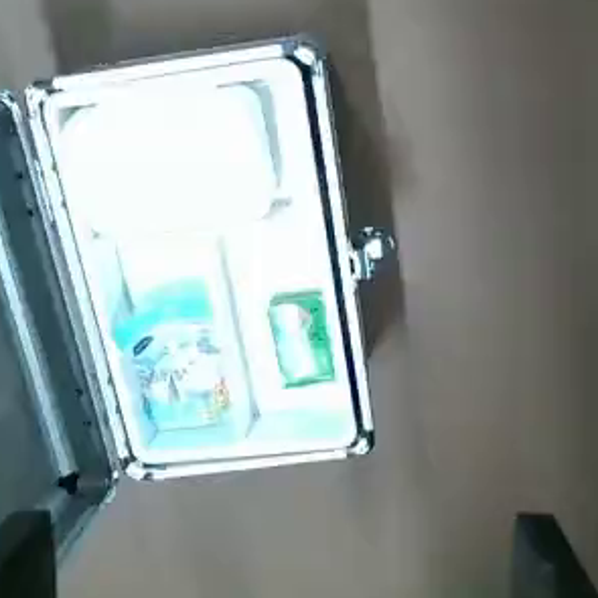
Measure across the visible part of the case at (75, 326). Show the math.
True size ~ 25.0 cm
Opposite edges: (8, 92), (120, 479)
Size in the image = sqrt((120 - 8)**2 + (479 - 92)**2) = 403 px
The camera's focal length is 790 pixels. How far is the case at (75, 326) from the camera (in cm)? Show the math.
Depth = focal length * true size / size in the image = 790 * 25.0 / 403 = 49.0 cm
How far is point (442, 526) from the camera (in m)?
0.66
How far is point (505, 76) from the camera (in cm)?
53.7
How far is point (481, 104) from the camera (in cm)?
54.4
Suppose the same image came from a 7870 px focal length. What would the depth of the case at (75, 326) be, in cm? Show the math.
Depth = focal length * true size / size in the image = 7870 * 25.0 / 403 = 488.2 cm
